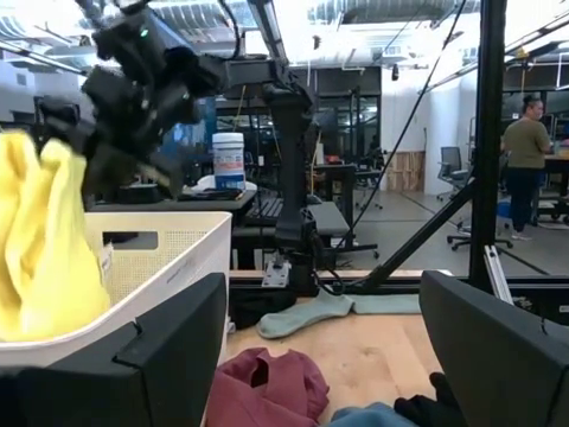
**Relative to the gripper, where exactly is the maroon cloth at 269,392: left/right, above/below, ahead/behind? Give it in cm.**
2.7 cm to the left, 26.2 cm down, 22.6 cm forward.

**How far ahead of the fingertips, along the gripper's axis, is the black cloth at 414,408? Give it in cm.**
Roughly 20.7 cm.

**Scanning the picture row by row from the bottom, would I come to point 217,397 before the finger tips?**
Yes.

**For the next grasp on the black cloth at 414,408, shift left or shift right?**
Right.

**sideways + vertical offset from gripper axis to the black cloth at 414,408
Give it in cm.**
12.3 cm to the right, 26.5 cm down.

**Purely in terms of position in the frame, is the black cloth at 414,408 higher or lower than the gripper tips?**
Lower.

